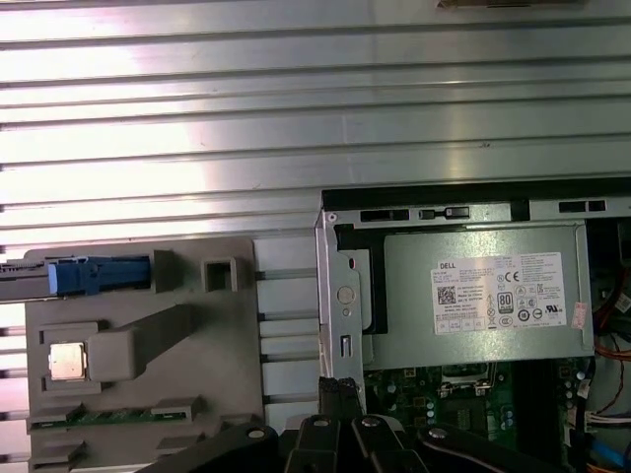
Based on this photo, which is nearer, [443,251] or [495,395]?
[443,251]

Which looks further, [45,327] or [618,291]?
[45,327]

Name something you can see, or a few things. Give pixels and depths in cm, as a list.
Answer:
- disk (95, 276): 24.8 cm

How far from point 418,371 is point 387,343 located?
16.1 cm

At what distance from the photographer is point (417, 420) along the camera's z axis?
0.35m

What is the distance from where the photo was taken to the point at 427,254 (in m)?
0.22

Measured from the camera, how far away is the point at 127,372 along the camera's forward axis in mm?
229

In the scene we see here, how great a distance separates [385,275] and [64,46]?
39.3 cm

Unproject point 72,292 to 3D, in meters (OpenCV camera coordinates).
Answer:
(-0.141, 0.030, 0.224)

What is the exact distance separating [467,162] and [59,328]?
1.375 feet

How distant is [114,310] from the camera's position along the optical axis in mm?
367

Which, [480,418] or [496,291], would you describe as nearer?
[496,291]

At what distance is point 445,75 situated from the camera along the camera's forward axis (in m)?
0.39

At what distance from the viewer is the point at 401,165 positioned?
1.260 ft

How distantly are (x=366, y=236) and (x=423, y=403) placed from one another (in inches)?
8.60

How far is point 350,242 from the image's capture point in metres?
0.21

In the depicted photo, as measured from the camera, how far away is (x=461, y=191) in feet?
0.70

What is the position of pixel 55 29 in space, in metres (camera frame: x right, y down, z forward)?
(-0.256, -0.209, 0.380)
